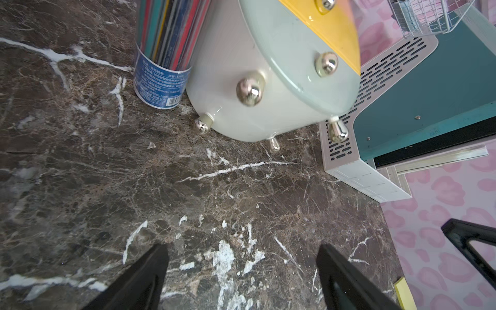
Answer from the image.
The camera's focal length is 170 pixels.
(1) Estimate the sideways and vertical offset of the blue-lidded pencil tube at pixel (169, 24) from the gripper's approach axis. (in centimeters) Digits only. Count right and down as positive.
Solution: (-6.5, -11.5)
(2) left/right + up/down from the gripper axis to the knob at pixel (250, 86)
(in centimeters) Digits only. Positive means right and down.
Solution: (0.7, -6.8)
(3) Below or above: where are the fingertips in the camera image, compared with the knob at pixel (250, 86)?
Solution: below
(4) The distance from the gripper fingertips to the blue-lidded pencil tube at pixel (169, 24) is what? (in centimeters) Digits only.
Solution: 18.3
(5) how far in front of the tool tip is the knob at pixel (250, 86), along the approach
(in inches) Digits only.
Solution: 4.3
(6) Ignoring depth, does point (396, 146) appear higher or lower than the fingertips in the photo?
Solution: higher
